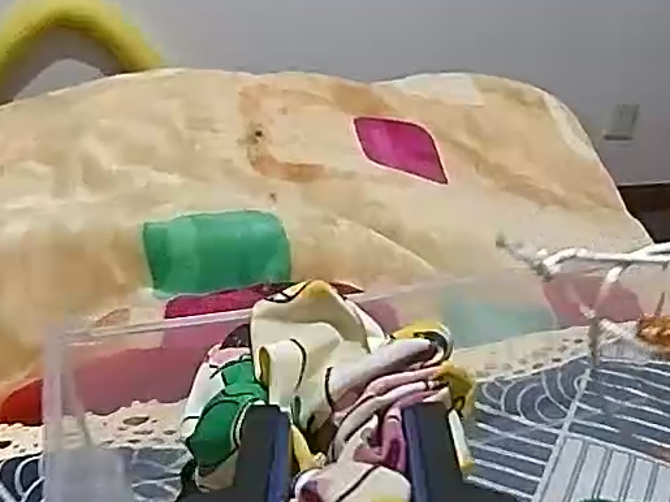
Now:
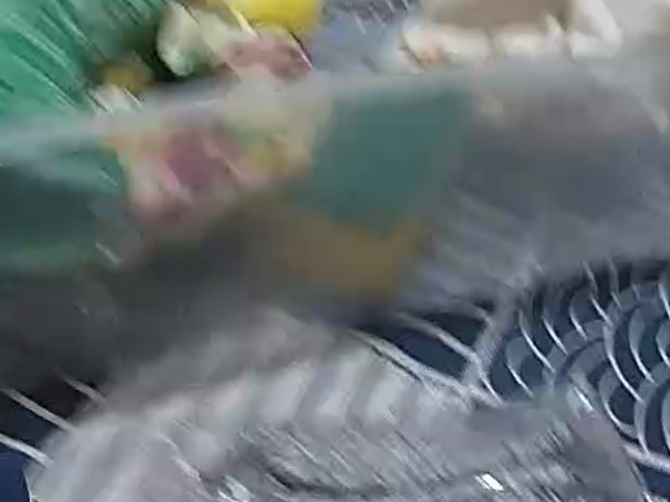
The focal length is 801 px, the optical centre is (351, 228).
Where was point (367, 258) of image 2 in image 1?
out of view
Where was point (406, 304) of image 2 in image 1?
out of view
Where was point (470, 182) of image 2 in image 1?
out of view
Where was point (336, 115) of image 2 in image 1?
out of view
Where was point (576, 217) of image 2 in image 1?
out of view
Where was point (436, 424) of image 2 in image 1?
out of view
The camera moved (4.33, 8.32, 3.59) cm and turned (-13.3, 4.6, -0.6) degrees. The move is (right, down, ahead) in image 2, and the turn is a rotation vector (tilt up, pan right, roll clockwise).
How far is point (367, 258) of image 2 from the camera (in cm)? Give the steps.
Same point in image 1: out of view, so can't triangulate
Depth ≈ 17.6 cm
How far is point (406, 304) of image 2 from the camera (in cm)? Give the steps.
Same point in image 1: out of view, so can't triangulate
Depth ≈ 19.5 cm
